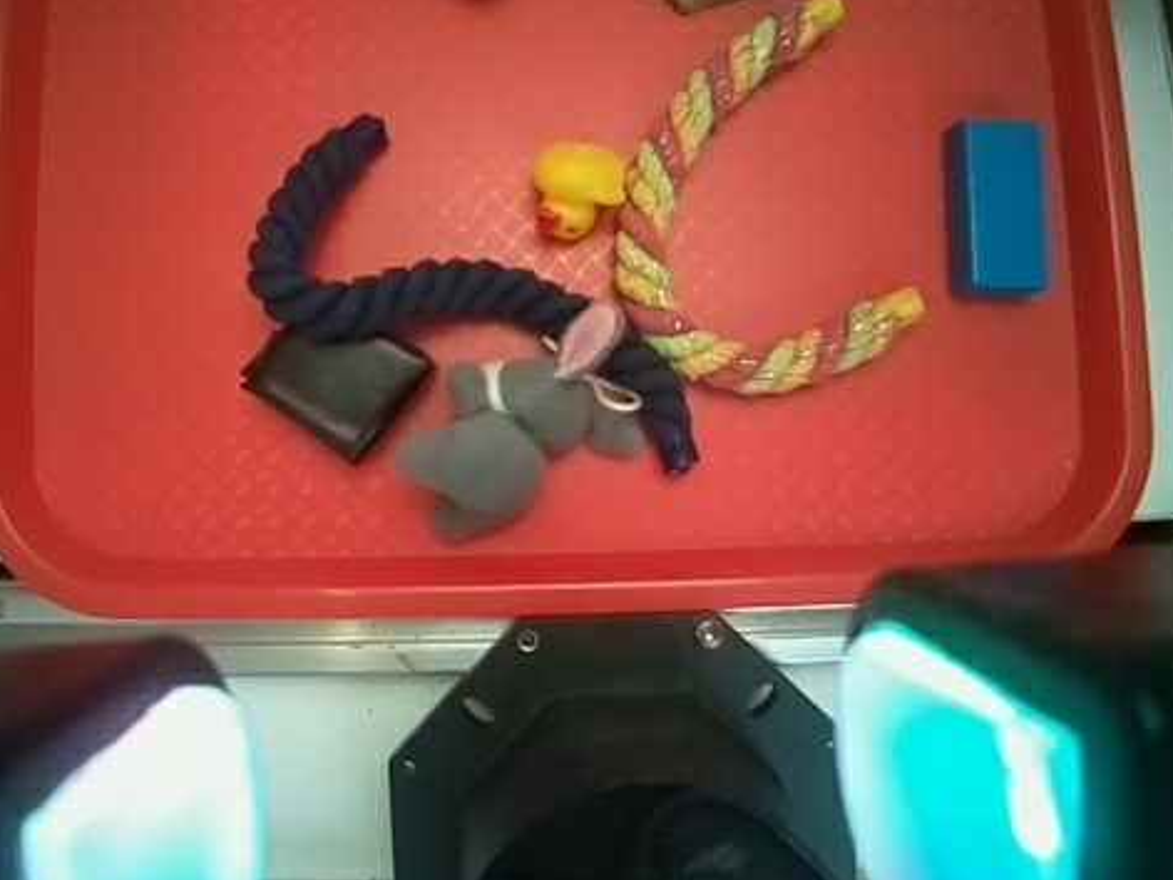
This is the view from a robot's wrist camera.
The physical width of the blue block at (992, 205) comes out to 1.4 in.
